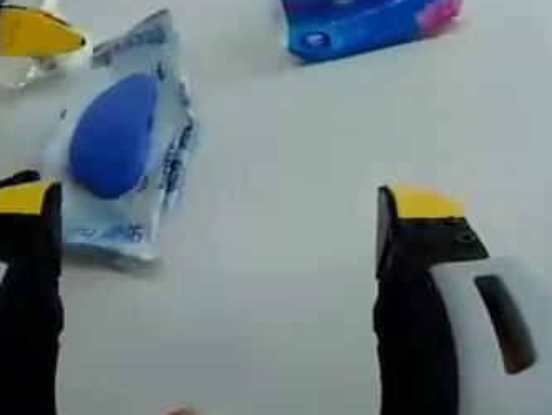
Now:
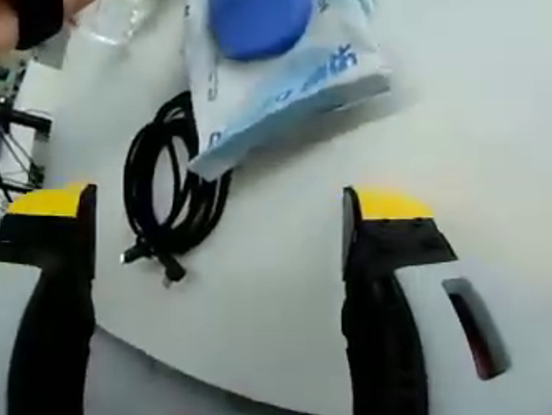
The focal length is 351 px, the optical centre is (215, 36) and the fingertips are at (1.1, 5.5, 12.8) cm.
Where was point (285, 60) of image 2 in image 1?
[104, 204]
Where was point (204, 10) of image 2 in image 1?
[76, 122]
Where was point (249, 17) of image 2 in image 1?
[96, 153]
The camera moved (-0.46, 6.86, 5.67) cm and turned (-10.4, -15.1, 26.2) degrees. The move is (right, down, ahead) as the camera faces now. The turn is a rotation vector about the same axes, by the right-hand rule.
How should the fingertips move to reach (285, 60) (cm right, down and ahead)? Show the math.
Same point in image 1: (104, 204)
Lens distortion: too large to triangulate
Estimated depth ≈ 16.9 cm
Right of the camera = (x − centre x) × depth ÷ focal length = (285 − 215) × 16.9 ÷ 351 = 3.4 cm
Down from the camera = (y − centre y) × depth ÷ focal length = (60 − 36) × 16.9 ÷ 351 = 1.2 cm
From the fingertips = (right, down, depth) − fingertips = (3.4, 1.2, 16.9) − (1.1, 5.5, 12.8) = (2.3, -4.3, 4.1) cm
Is that point where the fingertips would close? no
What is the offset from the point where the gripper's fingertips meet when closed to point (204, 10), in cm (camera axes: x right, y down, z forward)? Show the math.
Same point in image 1: (76, 122)
Lens distortion: too large to triangulate
Estimated depth ≈ 24.9 cm
Right of the camera = (x − centre x) × depth ÷ focal length = (204 − 215) × 24.9 ÷ 351 = -0.8 cm
Down from the camera = (y − centre y) × depth ÷ focal length = (10 − 36) × 24.9 ÷ 351 = -1.8 cm
From the fingertips = (right, down, depth) − fingertips = (-0.8, -1.8, 24.9) − (1.1, 5.5, 12.8) = (-1.9, -7.3, 12.1) cm
Is that point where the fingertips would close? no
